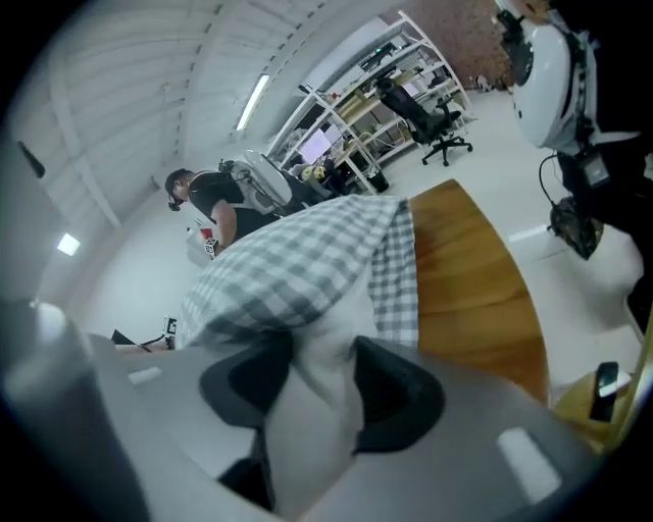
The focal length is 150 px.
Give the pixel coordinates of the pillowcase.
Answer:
(393, 266)

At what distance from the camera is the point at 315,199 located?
1693 millimetres

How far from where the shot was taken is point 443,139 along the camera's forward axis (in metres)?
1.142
